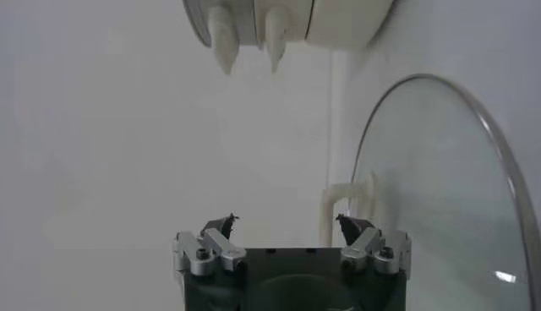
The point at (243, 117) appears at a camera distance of 55.4 cm.
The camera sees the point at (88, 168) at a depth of 50.0 cm.
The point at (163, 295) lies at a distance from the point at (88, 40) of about 49.6 cm.
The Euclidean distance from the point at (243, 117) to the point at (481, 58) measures 42.1 cm.
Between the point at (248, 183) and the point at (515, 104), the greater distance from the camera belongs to the point at (248, 183).
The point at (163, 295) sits 52.3 cm from the camera.
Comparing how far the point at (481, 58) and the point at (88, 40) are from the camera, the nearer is the point at (481, 58).
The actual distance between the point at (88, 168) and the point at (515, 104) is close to 58.5 cm.
